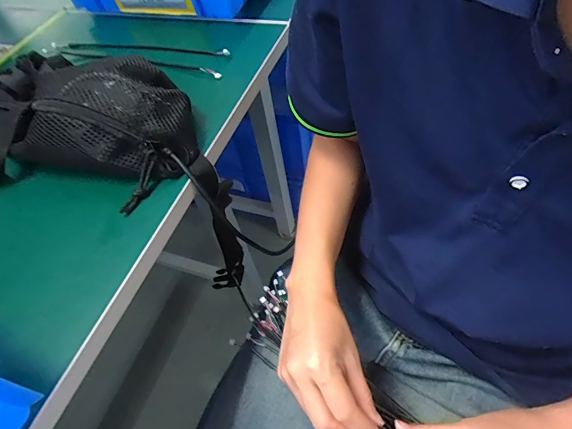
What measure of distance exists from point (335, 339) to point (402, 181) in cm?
14.1

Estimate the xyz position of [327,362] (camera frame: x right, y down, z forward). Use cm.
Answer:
(3.0, 10.8, 27.0)

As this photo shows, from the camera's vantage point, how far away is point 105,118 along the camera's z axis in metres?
0.322

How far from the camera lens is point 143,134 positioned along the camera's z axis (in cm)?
33.0

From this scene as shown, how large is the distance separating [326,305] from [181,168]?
0.594 ft

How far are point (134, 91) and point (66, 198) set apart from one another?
0.405ft

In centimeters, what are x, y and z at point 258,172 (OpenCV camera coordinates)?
(-8.2, -12.3, 108.2)

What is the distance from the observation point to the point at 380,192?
33.2cm

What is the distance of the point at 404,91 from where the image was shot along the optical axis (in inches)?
9.98

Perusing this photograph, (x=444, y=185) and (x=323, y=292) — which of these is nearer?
(x=444, y=185)

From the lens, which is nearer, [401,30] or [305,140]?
[401,30]

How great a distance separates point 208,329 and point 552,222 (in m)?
0.924

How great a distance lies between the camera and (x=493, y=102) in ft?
0.756

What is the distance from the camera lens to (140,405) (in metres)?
0.916

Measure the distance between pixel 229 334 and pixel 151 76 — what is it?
84.2 cm

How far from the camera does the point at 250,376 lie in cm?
44.4

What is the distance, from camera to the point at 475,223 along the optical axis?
0.293 meters

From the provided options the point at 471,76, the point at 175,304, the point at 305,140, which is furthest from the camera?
the point at 175,304

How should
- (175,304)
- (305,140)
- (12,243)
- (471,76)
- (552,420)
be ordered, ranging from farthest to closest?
(175,304) > (305,140) > (12,243) > (552,420) > (471,76)

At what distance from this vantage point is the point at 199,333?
1009 mm

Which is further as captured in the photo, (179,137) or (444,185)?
(179,137)

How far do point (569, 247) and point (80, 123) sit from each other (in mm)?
392

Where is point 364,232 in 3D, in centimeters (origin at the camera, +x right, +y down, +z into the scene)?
(8.5, 2.0, 39.8)
